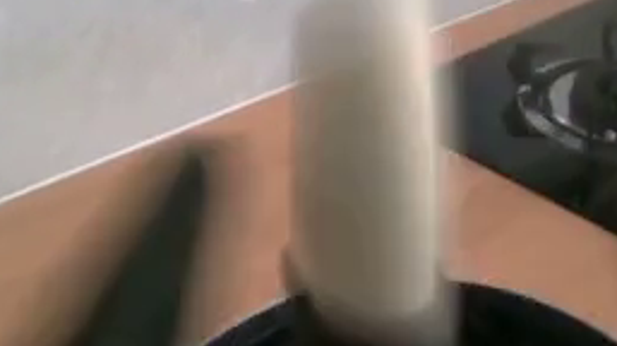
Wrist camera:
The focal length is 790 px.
Q: What is the distance between point x=154, y=54 and point x=541, y=22, measured point to point, in millimeters? A rough figure will do.
A: About 378 millimeters
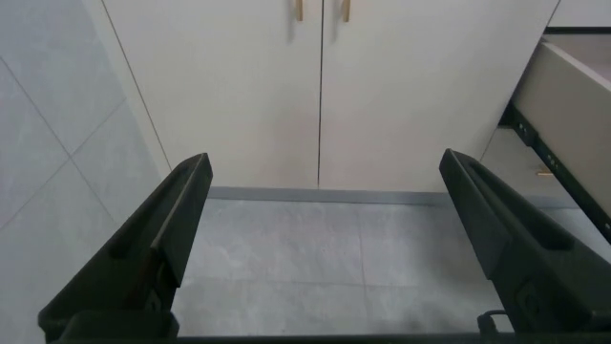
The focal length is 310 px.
Q: What is the distance between point x=87, y=202 and point x=36, y=209, measured point to point, in millimeters? A rough figure will do.
A: About 112 millimeters
